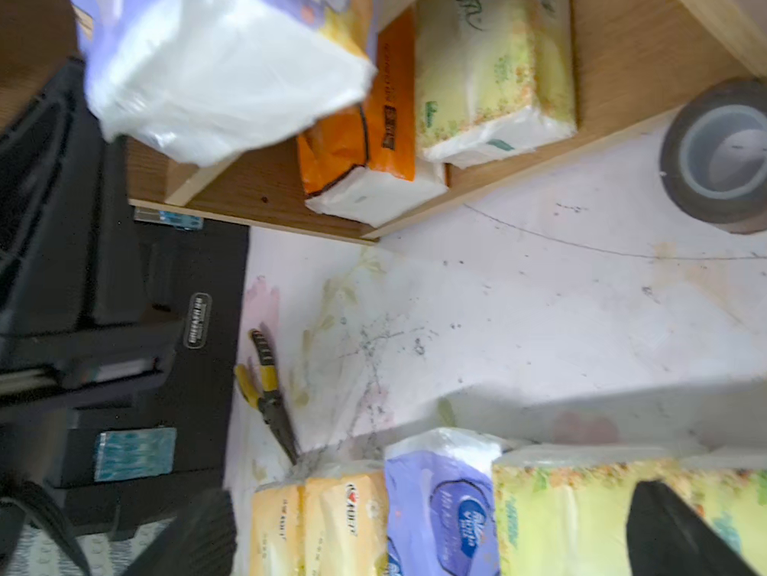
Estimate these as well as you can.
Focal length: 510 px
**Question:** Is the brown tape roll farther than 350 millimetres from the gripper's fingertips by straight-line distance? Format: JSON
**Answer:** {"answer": false}

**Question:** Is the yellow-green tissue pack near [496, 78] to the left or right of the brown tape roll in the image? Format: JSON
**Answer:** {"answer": "left"}

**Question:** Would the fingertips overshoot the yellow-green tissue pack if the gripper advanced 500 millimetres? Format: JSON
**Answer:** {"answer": true}

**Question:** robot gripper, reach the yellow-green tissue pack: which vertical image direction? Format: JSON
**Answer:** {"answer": "up"}

